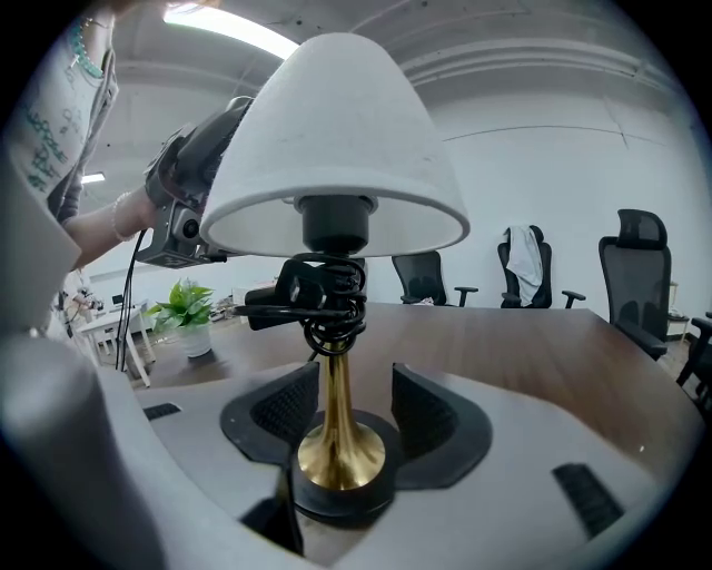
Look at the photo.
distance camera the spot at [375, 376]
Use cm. Looks like 27.5 centimetres.
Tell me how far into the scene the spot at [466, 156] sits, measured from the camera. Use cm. Its depth is about 125.3 centimetres.
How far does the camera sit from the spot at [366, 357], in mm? 341 millimetres from the camera.
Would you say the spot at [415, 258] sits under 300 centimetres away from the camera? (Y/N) Y
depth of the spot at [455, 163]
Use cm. 133.9 centimetres, roughly.
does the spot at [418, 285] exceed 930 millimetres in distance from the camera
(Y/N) Y
